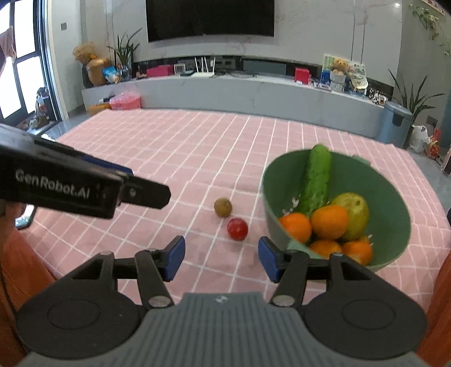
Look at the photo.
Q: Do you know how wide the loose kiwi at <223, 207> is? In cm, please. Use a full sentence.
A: Side to side, the width of the loose kiwi at <223, 207> is about 2.6 cm.
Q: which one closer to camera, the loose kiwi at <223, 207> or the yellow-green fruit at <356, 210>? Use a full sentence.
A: Between the loose kiwi at <223, 207> and the yellow-green fruit at <356, 210>, the one that comes first in depth is the yellow-green fruit.
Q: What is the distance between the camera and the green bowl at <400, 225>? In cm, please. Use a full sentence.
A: From where the picture was taken, the green bowl at <400, 225> is about 18.4 cm away.
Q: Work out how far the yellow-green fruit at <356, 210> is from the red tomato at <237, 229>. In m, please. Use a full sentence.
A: The 3D distance between the yellow-green fruit at <356, 210> and the red tomato at <237, 229> comes to 0.148 m.
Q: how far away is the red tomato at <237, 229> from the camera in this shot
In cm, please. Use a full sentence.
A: The estimated depth of the red tomato at <237, 229> from the camera is 25.6 cm.
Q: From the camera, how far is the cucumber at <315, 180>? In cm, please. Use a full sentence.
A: Along the camera's viewing axis, the cucumber at <315, 180> is 24.7 cm out.
